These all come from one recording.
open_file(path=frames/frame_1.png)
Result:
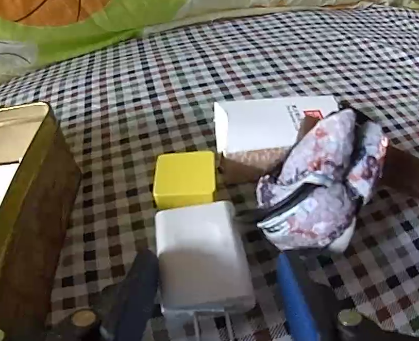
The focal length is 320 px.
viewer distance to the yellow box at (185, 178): 15 centimeters
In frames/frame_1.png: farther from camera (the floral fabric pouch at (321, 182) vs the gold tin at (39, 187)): the gold tin
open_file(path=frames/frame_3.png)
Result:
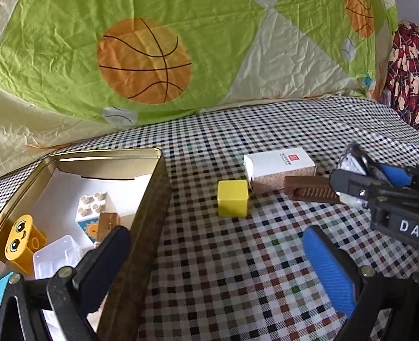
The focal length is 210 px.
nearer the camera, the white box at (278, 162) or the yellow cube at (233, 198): the yellow cube
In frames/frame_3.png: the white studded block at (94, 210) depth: 16 centimeters
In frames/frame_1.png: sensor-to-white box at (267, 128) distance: 17 centimeters
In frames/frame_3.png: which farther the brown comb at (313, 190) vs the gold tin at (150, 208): the brown comb
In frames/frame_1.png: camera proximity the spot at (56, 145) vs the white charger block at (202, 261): the white charger block at (202, 261)
